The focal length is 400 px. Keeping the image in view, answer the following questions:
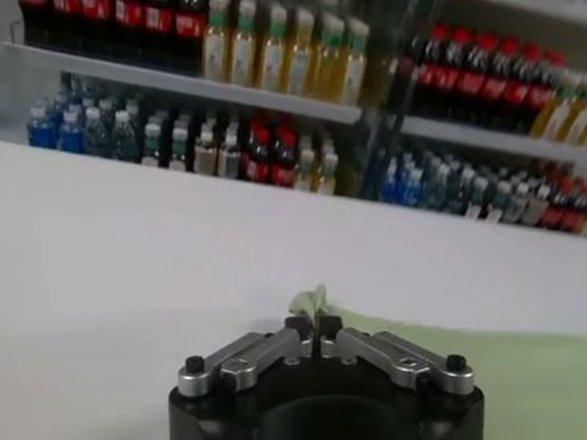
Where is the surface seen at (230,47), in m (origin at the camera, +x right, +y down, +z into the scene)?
(-0.161, -0.438, 1.003)

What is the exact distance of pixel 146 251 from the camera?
27.2 cm

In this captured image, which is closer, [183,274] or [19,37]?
[183,274]

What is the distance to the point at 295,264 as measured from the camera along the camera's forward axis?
296mm

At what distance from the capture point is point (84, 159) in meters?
0.360

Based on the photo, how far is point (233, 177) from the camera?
1.141 metres

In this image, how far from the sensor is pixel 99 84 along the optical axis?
121.4 centimetres

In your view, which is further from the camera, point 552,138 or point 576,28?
point 576,28

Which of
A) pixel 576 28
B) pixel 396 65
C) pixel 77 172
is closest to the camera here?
pixel 77 172

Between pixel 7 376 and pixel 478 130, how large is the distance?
1177 mm

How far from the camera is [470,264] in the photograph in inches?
13.77

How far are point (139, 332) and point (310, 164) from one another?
0.965 meters

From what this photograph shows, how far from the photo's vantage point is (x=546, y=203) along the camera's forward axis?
1252 millimetres

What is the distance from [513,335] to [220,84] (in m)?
0.908

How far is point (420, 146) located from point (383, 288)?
1.151 meters

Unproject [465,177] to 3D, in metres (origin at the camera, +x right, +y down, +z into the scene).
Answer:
(0.522, -0.129, 1.203)

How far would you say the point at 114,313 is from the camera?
0.725 feet

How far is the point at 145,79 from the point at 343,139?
0.570 meters

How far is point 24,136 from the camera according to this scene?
108.3 centimetres

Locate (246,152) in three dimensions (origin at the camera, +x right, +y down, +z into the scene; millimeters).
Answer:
(-134, -192, 1130)

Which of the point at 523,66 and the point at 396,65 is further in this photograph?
the point at 523,66

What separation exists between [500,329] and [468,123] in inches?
38.68

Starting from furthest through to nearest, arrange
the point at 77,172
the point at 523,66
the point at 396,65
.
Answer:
the point at 523,66, the point at 396,65, the point at 77,172
